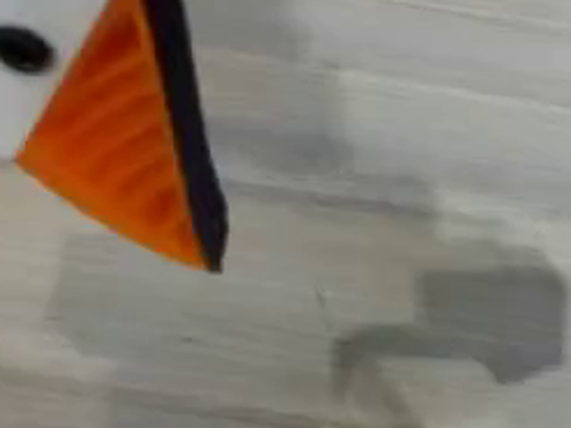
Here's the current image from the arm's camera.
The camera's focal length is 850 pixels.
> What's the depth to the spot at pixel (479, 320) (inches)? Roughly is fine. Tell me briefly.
Close to 13 in.
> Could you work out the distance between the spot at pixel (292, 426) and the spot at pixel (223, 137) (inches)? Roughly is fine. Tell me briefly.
The distance is about 5 in.
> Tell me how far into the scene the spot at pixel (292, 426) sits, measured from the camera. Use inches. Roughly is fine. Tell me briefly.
12 in from the camera.
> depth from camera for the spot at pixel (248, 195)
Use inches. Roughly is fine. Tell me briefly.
I'd say 14 in.
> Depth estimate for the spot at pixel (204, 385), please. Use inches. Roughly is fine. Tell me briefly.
It's about 13 in away.
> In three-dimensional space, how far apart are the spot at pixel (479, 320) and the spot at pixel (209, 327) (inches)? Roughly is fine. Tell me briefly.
It comes to 4 in.
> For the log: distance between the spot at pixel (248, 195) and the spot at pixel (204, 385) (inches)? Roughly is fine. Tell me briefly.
Around 3 in, point to point.
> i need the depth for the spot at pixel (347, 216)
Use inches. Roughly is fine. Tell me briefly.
Approximately 13 in.
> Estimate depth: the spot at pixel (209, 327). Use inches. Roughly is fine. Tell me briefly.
Its depth is about 13 in.
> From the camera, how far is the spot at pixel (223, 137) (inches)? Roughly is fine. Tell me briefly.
Roughly 14 in.
